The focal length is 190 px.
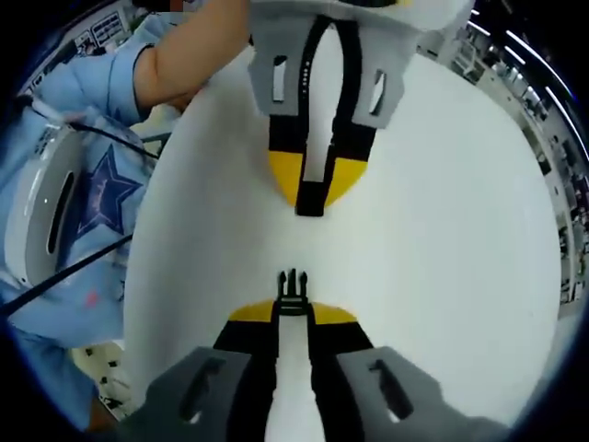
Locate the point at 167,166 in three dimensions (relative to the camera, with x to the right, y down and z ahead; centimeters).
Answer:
(-12.2, -5.2, 15.3)

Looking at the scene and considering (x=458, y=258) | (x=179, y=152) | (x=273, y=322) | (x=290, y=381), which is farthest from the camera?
(x=179, y=152)

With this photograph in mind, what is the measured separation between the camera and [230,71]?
8.18 inches

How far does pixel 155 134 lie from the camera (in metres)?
0.357

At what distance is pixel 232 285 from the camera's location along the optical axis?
4.79 inches

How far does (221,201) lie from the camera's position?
5.57 inches

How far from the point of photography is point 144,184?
0.619 feet

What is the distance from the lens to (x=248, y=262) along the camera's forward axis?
127 mm

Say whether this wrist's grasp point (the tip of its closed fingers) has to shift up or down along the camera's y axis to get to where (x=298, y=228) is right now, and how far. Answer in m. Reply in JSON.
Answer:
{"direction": "up", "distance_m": 0.049}

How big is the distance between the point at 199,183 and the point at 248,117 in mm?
84

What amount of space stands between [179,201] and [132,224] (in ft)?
0.347

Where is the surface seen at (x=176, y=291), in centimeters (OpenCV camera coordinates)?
(-8.8, 5.4, 11.8)

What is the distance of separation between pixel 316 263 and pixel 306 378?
85 mm

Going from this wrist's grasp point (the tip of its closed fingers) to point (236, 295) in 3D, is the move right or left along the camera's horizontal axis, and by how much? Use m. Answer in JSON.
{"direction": "left", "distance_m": 0.050}

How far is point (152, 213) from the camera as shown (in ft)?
0.450

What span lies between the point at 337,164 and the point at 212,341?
14.3 cm

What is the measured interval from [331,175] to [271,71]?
0.069 metres

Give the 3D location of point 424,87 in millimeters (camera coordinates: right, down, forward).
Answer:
(228, -231, 221)

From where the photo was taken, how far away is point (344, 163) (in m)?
0.106

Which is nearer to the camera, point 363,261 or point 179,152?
point 363,261

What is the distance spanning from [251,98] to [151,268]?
19.7cm

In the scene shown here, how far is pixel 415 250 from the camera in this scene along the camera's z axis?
13.1 centimetres

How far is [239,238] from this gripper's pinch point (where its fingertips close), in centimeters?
6.5

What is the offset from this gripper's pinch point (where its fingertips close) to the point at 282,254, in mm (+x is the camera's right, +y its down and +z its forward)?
(-19, -32, 2)

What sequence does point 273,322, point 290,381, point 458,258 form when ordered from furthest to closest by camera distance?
1. point 458,258
2. point 290,381
3. point 273,322

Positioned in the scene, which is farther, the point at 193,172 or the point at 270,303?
the point at 193,172
